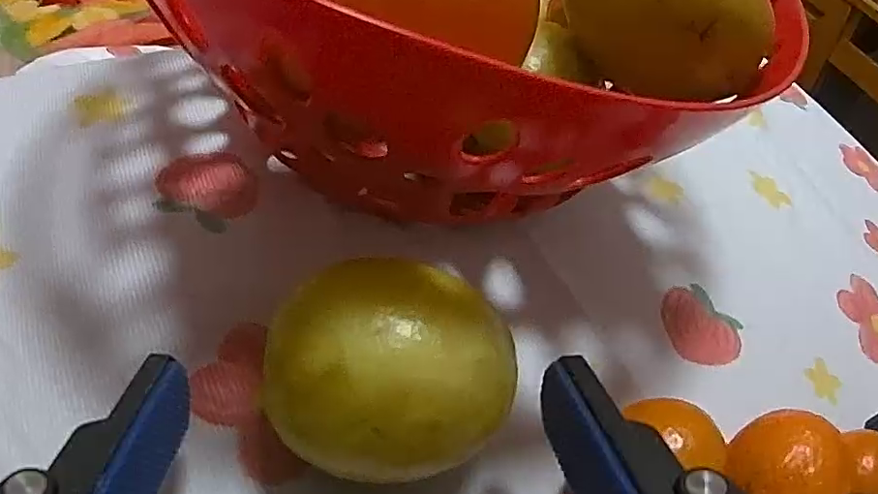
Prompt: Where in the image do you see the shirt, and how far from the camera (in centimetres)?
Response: I can't find the shirt in this picture.

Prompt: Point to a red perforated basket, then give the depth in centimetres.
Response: (375, 108), 11.5 centimeters

